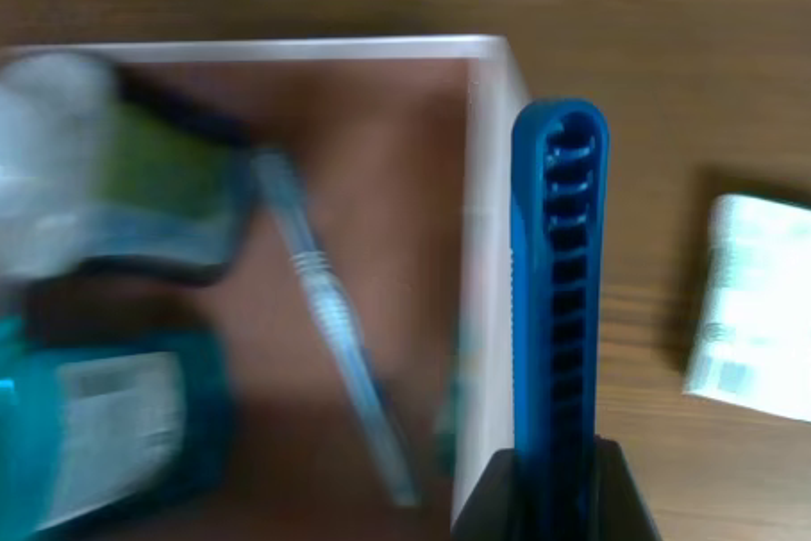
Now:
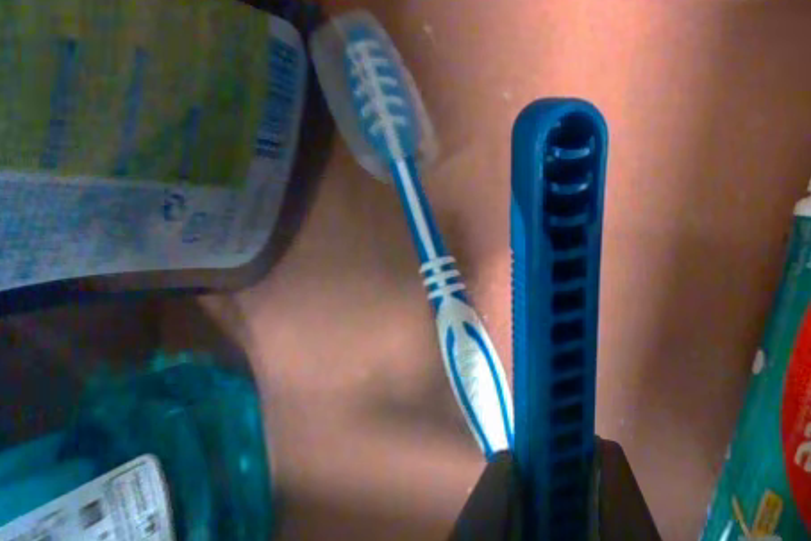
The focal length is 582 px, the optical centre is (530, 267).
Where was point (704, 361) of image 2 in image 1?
[449, 300]
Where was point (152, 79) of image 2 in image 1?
[177, 175]
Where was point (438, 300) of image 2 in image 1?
[309, 275]
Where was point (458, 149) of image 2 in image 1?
[324, 205]
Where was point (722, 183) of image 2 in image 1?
[450, 210]
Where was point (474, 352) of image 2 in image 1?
[328, 300]
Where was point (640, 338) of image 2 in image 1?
[417, 291]
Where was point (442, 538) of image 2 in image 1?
[322, 415]
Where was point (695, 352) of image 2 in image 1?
[444, 296]
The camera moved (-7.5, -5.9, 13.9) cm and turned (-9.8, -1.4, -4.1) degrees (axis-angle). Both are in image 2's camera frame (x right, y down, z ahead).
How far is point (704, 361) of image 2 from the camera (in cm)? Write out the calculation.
Match in image 1: (449, 300)
Lens distortion: small
With the camera's turn undone = (449, 300) rotated by (9.8, 1.4, 4.1) degrees = (464, 195)
Shift in x = 464 − 704 = -240 px
Pixels from centre = 464 − 530 = -66 px
Depth = (focal length × move right − pixels from centre × move ahead) ÷ shift = (582 × (-7.5) − (-66) × 13.9) ÷ (-240) = (-4365 − (-917.4)) ÷ (-240) = -3447.6 ÷ (-240) = 14.4 cm
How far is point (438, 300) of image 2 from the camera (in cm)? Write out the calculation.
Match in image 1: (309, 275)
Lens distortion: small
With the camera's turn undone = (309, 275) rotated by (9.8, 1.4, 4.1) degrees = (326, 160)
Shift in y = 160 − 300 = -140 px
Pixels from centre = 160 − 267 = -107 px
Depth = (focal length × move down − pixels from centre × move ahead) ÷ shift = (582 × (-5.9) − (-107) × 13.9) ÷ (-140) = (-3433.8 − (-1487.3)) ÷ (-140) = -1946.5 ÷ (-140) = 13.9 cm
